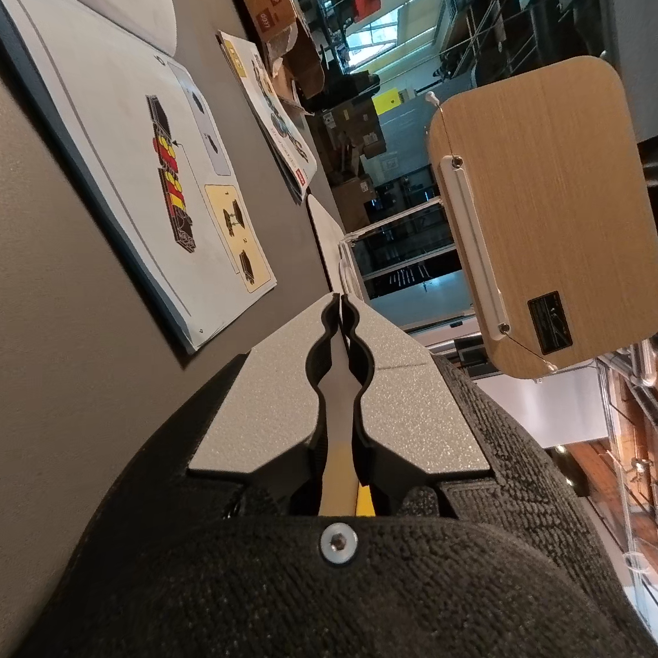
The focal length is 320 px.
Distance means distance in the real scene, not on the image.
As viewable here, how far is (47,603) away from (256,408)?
0.185ft

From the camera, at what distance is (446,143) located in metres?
0.346

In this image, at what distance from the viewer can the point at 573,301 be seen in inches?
14.43

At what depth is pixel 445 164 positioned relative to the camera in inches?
13.35

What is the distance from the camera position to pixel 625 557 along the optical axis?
4.749m

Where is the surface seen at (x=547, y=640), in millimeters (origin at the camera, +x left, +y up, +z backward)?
(-28, -40, -40)

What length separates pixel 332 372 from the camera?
0.276 metres

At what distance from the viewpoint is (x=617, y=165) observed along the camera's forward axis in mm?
351

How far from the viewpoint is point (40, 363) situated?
0.081m

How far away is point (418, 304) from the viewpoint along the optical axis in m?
4.540

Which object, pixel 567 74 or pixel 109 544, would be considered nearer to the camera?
pixel 109 544

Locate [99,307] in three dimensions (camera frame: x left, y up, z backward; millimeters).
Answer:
(69, 7, -98)

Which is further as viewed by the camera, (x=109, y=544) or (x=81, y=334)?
(x=81, y=334)

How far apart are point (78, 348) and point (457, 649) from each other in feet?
0.343

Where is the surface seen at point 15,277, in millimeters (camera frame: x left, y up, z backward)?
(77, 13, -81)

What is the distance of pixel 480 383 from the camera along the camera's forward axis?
4786 mm

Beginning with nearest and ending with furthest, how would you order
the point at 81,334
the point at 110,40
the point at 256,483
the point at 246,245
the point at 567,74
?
the point at 256,483, the point at 81,334, the point at 110,40, the point at 246,245, the point at 567,74

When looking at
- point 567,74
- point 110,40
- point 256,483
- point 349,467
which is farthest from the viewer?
point 567,74

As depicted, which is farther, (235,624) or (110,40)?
(110,40)

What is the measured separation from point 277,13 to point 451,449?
0.432m

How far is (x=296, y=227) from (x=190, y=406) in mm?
245

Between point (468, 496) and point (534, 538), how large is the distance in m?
0.011

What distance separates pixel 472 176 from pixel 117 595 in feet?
1.372
